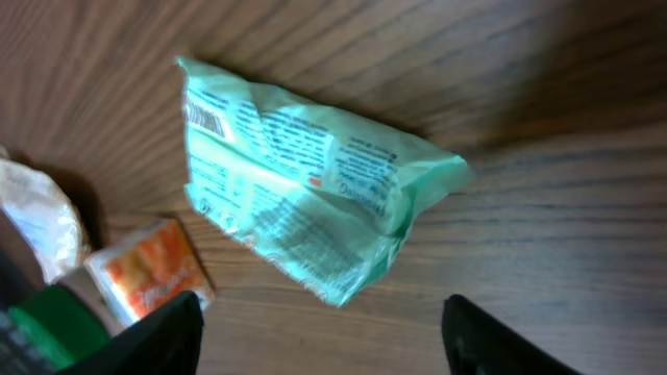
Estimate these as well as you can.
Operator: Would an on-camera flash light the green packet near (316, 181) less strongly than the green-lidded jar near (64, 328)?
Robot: no
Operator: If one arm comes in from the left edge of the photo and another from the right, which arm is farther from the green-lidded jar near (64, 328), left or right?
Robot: right
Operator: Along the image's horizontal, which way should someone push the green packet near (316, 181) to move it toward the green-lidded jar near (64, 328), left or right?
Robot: left
